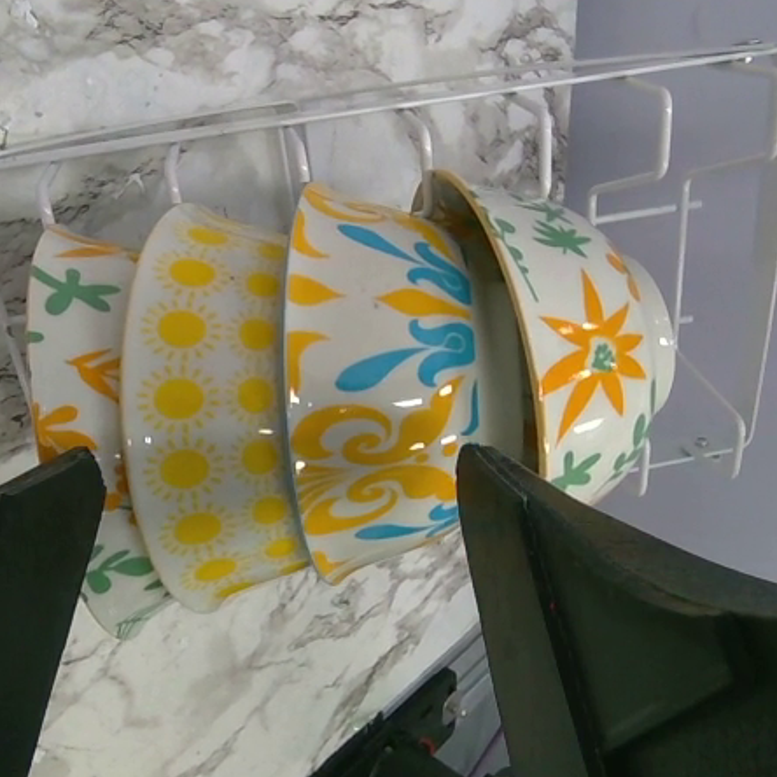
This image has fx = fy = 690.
Seen from the camera, the floral bowl at <380, 338> lies at a depth of 15.7 centimetres.
At full length, the floral bowl at <380, 338> measures close to 9.2 centimetres.
